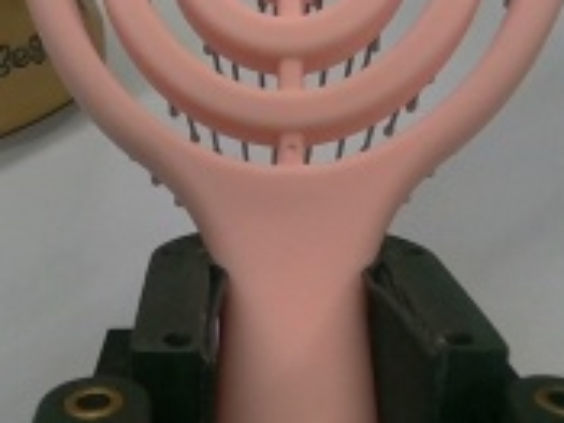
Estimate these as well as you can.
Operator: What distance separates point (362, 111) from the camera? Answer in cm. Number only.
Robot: 8.5
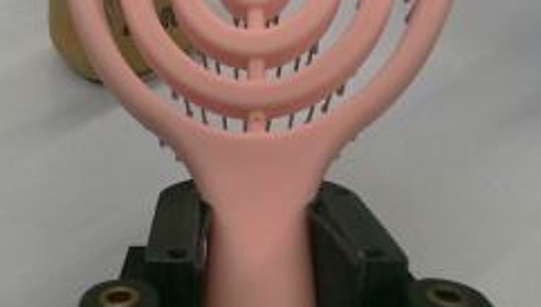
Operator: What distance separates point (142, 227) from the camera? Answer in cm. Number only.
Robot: 20.1
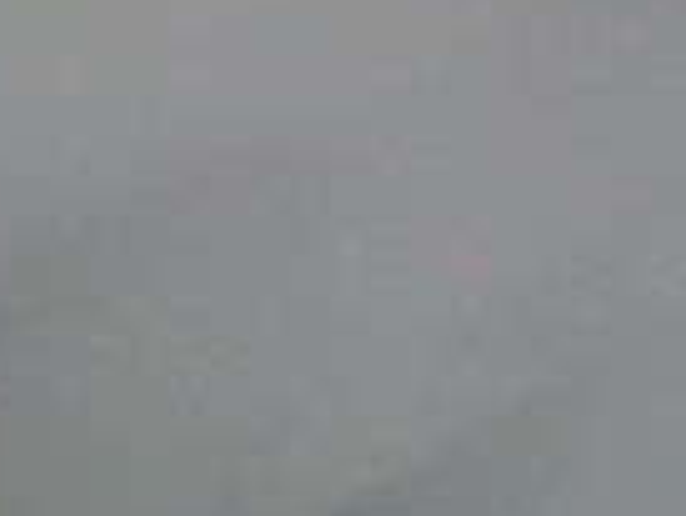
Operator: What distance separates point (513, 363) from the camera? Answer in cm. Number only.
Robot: 17.1
